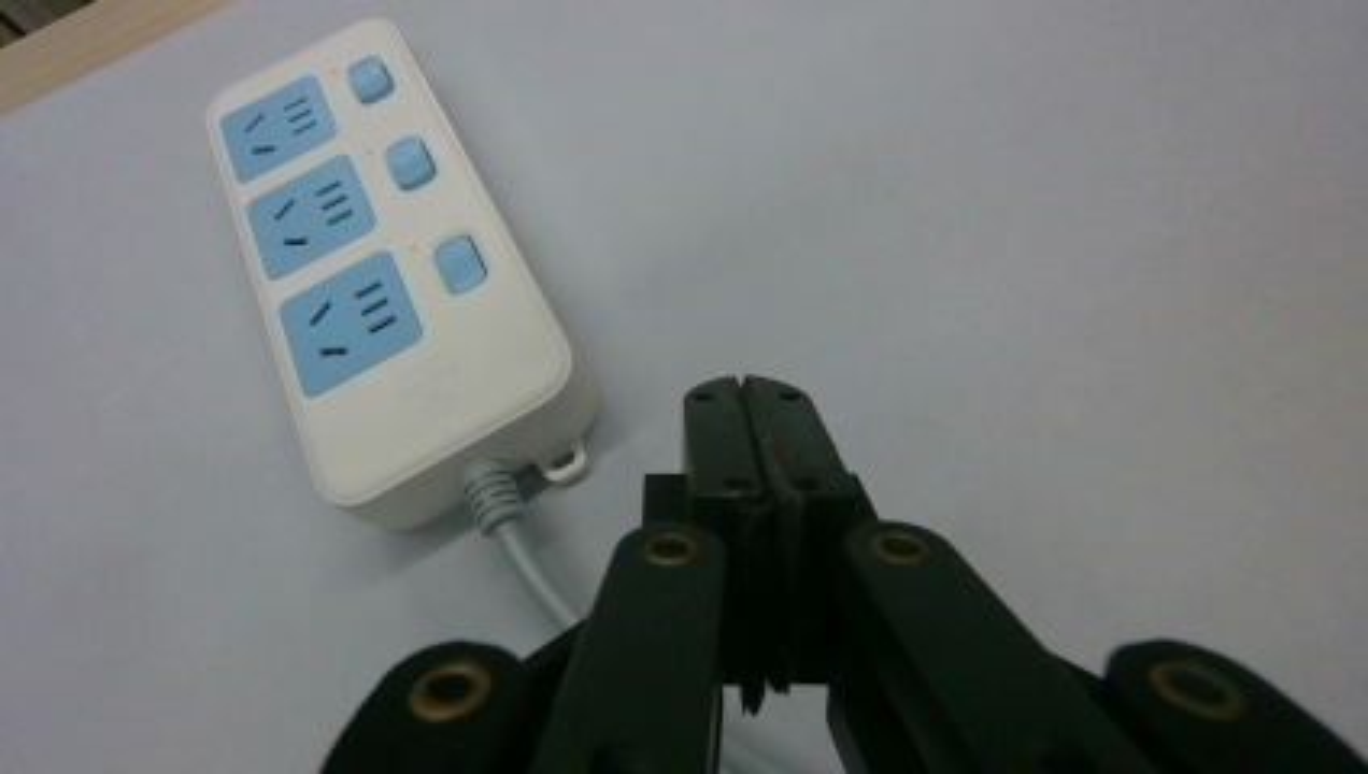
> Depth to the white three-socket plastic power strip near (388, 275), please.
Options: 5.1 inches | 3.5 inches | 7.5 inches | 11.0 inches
7.5 inches
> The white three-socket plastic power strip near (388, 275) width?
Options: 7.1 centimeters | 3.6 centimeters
7.1 centimeters
